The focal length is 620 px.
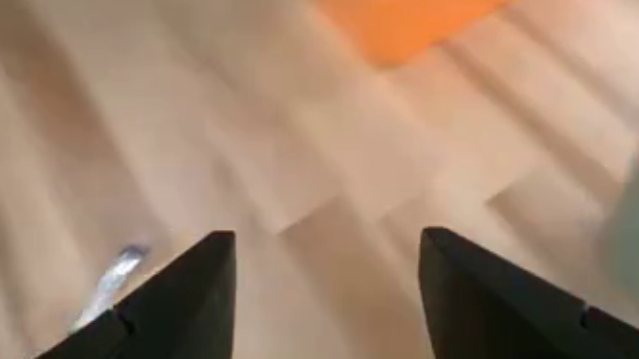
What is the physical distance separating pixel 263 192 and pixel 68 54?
0.160 metres

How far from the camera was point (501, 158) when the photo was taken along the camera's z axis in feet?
1.054

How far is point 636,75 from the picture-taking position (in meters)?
0.337

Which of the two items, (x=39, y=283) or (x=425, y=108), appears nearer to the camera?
(x=39, y=283)

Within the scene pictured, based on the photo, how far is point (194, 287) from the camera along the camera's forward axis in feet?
0.262

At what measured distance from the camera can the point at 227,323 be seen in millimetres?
94

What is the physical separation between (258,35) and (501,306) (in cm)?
31.3

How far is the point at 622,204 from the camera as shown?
0.270 meters

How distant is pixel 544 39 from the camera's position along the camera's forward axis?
1.153 feet

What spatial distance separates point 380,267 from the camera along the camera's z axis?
0.983 feet

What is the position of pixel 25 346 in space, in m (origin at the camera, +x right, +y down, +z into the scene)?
(-0.140, 0.079, 0.290)

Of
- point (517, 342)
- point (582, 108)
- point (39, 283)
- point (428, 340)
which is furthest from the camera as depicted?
point (582, 108)

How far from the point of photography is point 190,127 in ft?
1.118

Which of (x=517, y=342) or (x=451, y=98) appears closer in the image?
(x=517, y=342)

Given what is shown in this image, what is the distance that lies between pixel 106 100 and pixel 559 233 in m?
0.252

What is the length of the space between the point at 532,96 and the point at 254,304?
0.181 metres

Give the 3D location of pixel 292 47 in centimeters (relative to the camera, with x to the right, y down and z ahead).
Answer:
(-1.6, -7.8, 36.2)

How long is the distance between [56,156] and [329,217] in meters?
0.157

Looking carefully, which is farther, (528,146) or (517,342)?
(528,146)

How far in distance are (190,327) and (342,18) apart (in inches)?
11.79

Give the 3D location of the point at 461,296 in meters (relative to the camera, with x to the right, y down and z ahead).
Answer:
(0.020, 0.016, 0.089)

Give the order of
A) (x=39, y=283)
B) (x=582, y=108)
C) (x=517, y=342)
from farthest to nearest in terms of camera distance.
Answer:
(x=582, y=108) → (x=39, y=283) → (x=517, y=342)

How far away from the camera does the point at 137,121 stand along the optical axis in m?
0.344
